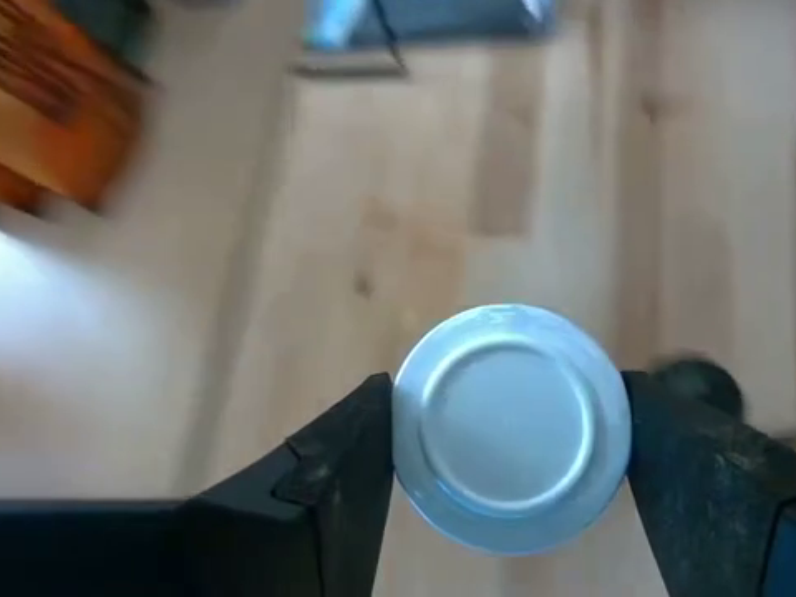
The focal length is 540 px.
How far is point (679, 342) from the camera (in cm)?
33.4
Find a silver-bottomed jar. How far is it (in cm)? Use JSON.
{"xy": [511, 425], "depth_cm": 9.7}
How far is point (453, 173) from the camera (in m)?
0.395
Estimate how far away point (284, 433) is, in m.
0.360
